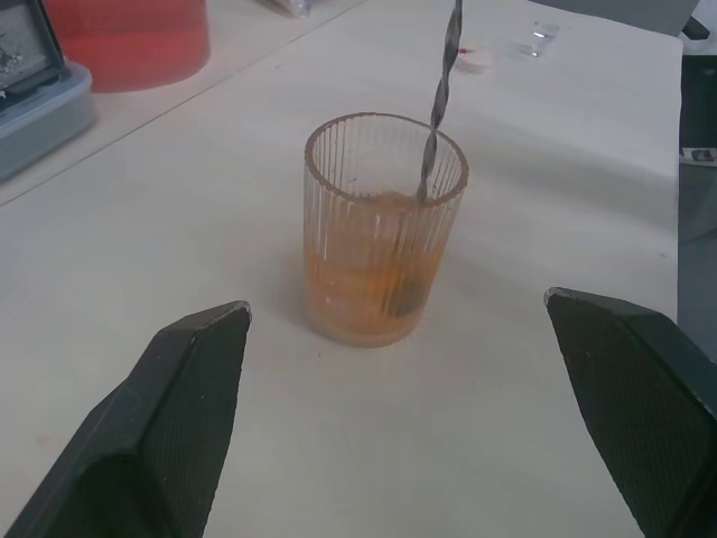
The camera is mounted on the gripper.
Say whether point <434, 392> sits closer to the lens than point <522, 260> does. yep
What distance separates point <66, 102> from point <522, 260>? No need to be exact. 328 millimetres
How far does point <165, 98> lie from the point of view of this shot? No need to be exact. 375 millimetres
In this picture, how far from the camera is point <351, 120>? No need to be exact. 200 millimetres
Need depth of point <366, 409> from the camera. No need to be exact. 208 millimetres
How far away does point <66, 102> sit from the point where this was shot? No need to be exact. 305 millimetres
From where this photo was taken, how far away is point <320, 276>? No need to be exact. 205 millimetres
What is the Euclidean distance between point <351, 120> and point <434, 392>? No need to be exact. 135 millimetres
